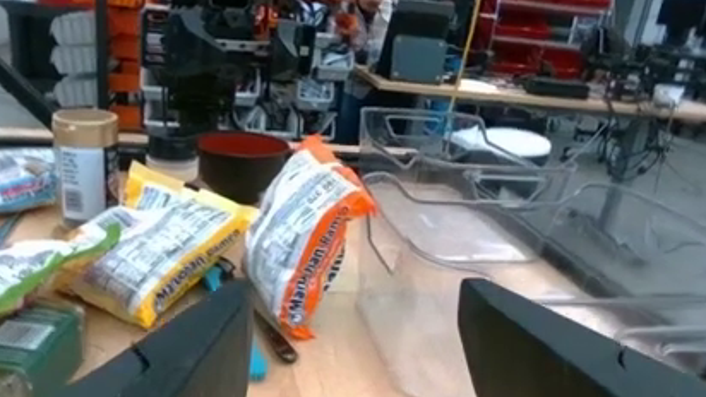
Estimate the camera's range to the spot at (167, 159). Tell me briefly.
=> The spot at (167, 159) sits about 47.9 cm away.
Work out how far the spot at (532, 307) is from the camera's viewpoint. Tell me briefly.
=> Roughly 9.2 cm from the viewpoint.
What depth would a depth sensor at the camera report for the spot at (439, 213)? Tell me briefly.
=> Its depth is about 57.2 cm.
